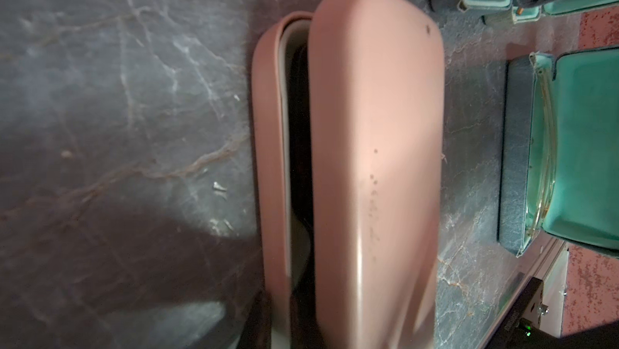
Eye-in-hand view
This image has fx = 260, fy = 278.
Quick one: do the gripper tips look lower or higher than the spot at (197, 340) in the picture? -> In the picture, the gripper tips appear higher than the spot at (197, 340).
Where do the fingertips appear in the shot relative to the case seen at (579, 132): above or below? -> In the shot, the fingertips are below the case seen at (579, 132).
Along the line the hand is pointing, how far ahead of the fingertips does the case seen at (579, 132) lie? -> Counting only the direction the gripper points, the case seen at (579, 132) is ahead of the jaw tips by 15.4 centimeters.
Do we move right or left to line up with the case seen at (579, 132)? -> To reach the case seen at (579, 132), the hand has to go right.
